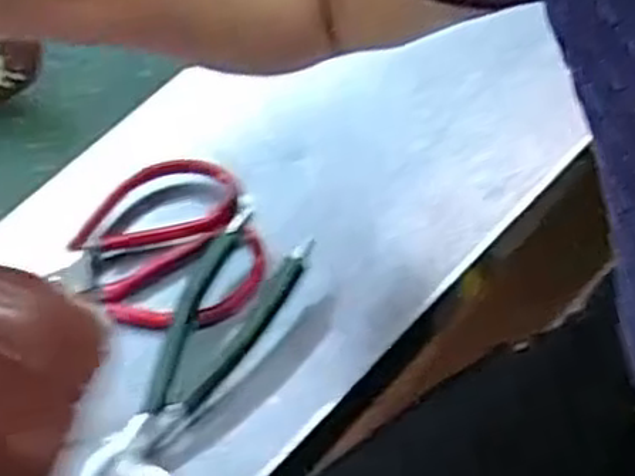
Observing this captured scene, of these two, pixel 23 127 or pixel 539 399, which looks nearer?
pixel 539 399

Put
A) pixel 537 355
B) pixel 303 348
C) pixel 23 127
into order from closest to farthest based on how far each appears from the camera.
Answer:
pixel 303 348 → pixel 537 355 → pixel 23 127

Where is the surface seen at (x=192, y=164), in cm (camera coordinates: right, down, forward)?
(-7.8, -4.6, 59.1)

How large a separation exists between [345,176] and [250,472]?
193mm

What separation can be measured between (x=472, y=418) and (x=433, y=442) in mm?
29

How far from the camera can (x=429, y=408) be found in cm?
56.5

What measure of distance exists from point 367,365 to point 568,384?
131 mm

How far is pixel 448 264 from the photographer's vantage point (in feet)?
1.825

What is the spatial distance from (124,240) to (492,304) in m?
0.222

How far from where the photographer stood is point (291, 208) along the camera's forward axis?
0.576 meters

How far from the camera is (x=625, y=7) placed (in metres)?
0.265

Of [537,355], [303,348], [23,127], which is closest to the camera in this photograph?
[303,348]

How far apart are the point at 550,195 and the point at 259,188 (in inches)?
6.97

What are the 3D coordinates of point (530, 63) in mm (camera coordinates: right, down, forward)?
(137, -112, 618)

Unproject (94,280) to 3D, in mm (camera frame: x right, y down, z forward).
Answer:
(-131, 25, 553)

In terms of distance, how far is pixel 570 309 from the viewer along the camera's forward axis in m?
0.587

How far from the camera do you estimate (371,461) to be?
54.1 cm

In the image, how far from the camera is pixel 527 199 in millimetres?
576

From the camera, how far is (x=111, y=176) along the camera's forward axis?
0.584m

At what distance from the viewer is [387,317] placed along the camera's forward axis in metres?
0.541

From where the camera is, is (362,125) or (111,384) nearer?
(111,384)

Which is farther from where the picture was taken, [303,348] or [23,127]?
[23,127]

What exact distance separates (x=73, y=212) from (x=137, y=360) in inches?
4.03
